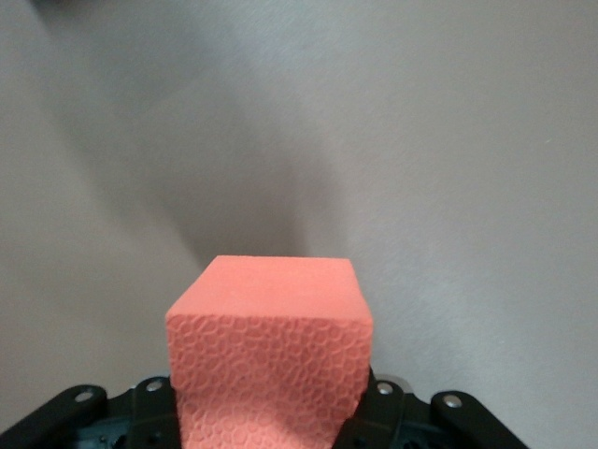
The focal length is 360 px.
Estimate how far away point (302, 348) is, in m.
0.106
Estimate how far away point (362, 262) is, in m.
0.223
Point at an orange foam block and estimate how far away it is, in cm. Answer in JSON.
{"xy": [268, 332], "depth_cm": 10.5}
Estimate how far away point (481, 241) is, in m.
0.217
